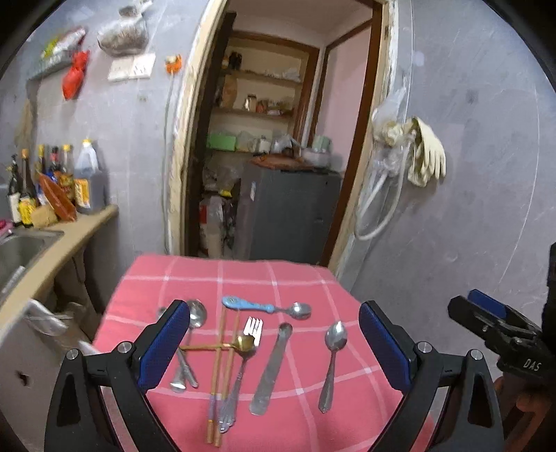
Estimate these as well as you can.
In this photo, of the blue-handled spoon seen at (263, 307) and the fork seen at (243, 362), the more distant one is the blue-handled spoon.
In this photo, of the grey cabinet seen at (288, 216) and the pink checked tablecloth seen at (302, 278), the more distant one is the grey cabinet.
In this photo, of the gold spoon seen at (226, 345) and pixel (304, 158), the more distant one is pixel (304, 158).
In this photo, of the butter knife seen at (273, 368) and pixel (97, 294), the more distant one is pixel (97, 294).
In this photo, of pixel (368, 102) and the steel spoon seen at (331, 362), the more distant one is pixel (368, 102).
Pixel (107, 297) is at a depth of 76 cm.
